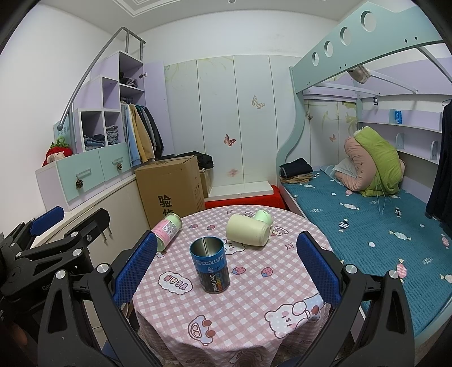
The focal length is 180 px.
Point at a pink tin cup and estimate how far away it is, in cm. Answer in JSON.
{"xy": [167, 231], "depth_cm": 49.2}
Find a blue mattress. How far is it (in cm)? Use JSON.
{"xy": [367, 220], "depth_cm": 83.3}
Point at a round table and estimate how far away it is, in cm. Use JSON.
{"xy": [254, 308], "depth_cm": 26.9}
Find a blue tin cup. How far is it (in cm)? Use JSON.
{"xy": [210, 264], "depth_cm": 29.0}
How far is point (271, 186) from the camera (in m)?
1.93
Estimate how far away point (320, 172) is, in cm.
184.8
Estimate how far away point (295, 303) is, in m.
0.26
